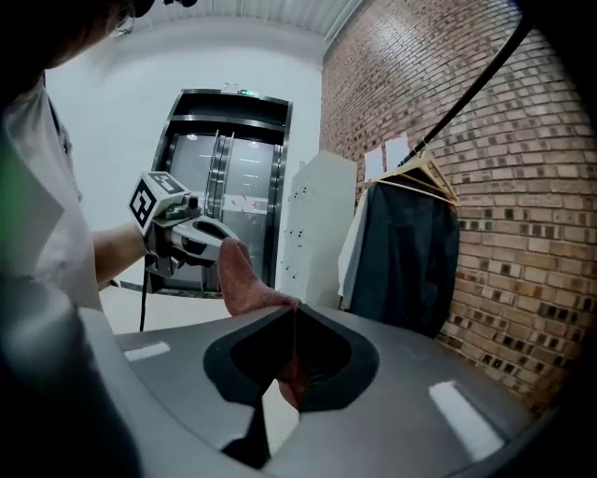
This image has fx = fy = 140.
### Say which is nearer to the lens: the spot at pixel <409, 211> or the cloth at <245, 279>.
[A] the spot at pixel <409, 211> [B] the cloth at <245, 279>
B

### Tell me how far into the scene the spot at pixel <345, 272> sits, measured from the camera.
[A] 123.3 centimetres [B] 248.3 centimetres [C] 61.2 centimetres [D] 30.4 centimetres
C

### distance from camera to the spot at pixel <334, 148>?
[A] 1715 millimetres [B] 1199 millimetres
A

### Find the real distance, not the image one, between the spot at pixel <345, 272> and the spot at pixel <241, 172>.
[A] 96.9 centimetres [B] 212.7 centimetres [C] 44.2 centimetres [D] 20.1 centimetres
B

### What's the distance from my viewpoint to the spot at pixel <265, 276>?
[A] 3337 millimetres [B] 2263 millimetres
B

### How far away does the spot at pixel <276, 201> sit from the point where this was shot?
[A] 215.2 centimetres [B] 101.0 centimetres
A

